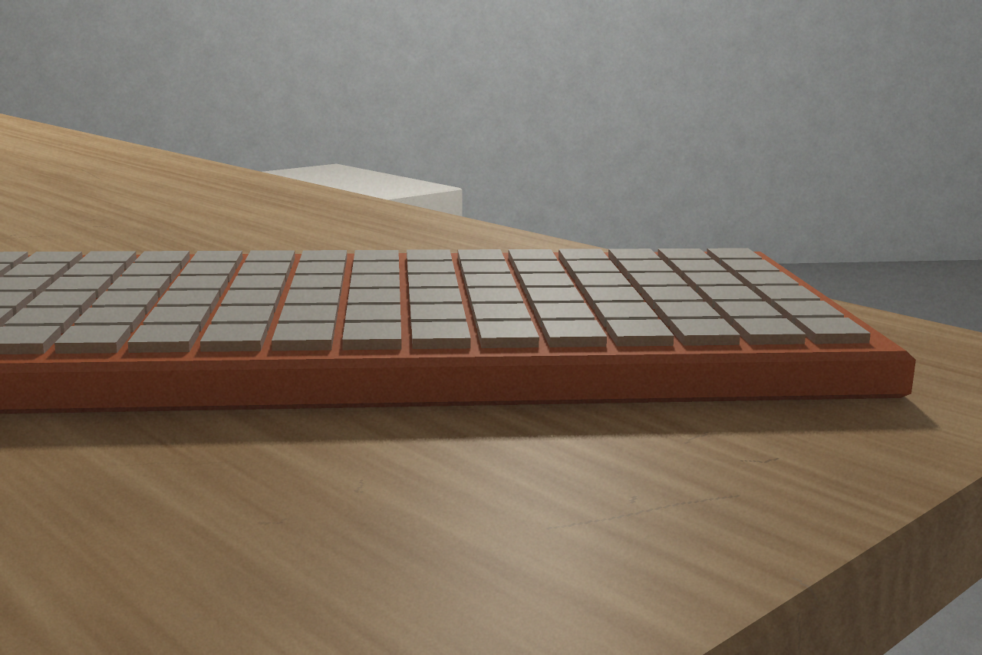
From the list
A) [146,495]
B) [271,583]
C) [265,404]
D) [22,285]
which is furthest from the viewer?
[22,285]

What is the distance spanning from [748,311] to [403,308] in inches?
4.15

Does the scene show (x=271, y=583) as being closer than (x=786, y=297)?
Yes

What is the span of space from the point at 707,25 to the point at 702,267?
3.428 meters

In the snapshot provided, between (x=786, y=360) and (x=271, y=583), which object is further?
(x=786, y=360)

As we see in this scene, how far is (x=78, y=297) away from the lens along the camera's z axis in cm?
33.3

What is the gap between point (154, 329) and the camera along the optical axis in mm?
302

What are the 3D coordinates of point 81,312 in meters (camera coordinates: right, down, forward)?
(-0.123, -0.004, 0.326)

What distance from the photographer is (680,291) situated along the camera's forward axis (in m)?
0.351

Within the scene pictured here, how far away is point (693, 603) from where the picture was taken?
0.201 meters

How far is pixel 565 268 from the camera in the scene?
0.392 m

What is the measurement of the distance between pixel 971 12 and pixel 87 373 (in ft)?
13.148

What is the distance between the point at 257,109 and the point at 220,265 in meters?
3.242

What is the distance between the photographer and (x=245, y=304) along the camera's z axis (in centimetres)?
33.0

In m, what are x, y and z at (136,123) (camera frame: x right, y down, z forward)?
(-1.119, -0.644, 3.438)

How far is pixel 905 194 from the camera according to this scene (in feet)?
12.721

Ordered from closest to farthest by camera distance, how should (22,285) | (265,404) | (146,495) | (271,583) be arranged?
(271,583) → (146,495) → (265,404) → (22,285)

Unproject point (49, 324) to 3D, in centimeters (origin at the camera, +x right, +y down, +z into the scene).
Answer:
(-12.5, -0.1, 30.7)

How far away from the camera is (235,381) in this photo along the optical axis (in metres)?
0.287

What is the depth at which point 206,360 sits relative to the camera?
0.287m

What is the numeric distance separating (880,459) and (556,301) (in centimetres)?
11.2

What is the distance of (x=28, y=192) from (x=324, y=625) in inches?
19.33

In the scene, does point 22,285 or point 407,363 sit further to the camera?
point 22,285
